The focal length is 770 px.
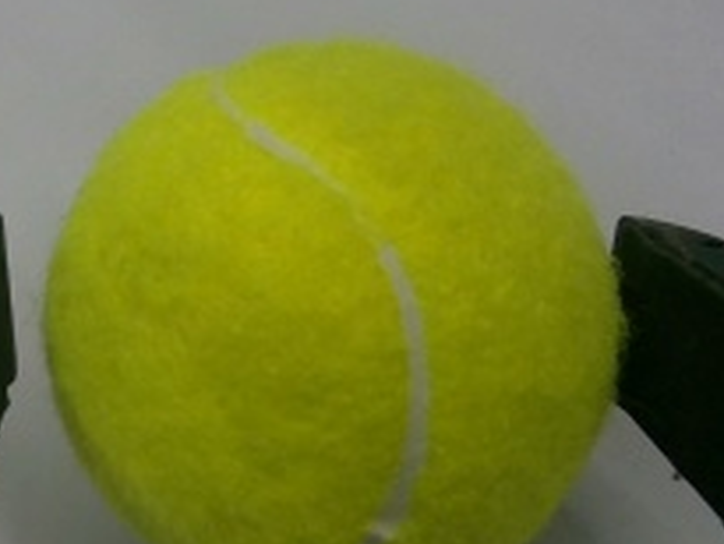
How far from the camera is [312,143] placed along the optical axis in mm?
70

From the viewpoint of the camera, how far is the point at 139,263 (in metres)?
0.071

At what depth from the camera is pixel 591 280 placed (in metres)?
0.082

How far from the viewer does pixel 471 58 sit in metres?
0.154

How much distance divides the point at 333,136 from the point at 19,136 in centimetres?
9.5

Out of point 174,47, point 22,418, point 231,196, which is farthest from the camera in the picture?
point 174,47

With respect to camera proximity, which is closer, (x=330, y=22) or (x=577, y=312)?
(x=577, y=312)

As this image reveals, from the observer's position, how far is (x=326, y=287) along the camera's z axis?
67 millimetres

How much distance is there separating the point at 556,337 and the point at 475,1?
103 mm

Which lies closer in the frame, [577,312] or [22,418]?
[577,312]

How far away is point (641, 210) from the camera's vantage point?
144mm

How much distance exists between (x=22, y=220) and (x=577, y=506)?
0.343 ft

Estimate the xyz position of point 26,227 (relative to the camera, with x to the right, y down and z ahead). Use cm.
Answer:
(-6.1, -0.8, 13.4)

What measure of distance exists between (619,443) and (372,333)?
0.076 metres

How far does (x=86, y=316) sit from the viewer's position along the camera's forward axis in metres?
0.074

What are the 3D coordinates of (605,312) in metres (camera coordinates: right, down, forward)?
(0.025, 0.004, 0.084)

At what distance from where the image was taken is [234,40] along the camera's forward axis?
0.497ft

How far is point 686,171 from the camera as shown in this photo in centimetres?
14.8

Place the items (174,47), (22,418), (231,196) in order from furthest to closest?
(174,47)
(22,418)
(231,196)

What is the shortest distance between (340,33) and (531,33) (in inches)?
1.49

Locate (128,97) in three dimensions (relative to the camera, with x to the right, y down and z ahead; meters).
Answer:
(-0.046, -0.035, 0.145)

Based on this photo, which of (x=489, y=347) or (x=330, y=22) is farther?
(x=330, y=22)

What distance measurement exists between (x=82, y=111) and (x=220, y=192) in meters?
0.089
